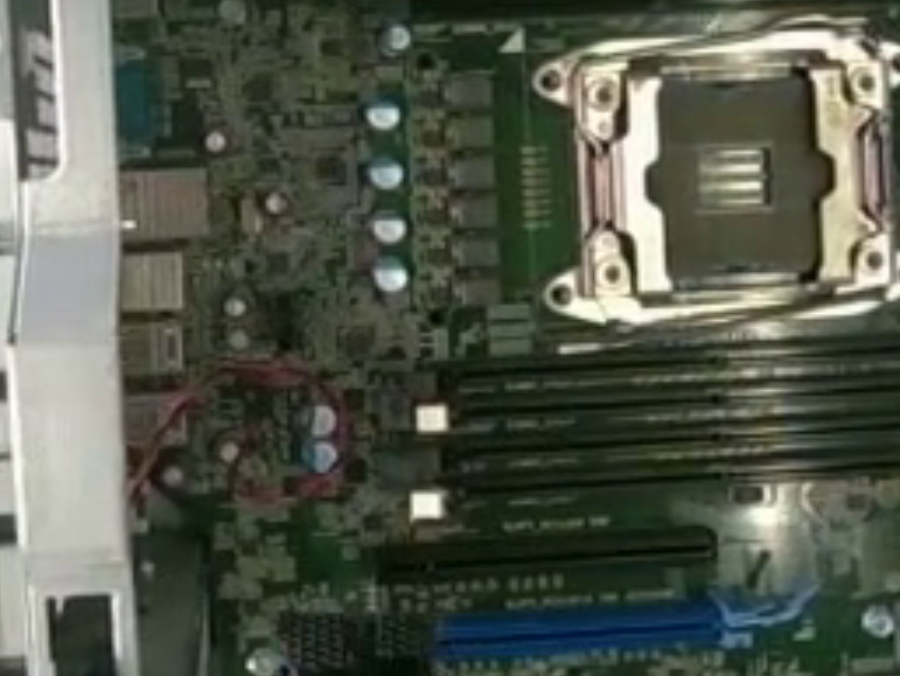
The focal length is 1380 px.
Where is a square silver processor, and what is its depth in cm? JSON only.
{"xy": [733, 152], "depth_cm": 36.0}
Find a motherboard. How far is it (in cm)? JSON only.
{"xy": [625, 211], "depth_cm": 35.6}
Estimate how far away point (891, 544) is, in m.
0.367
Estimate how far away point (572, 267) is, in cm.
36.1
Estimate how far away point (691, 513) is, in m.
0.365
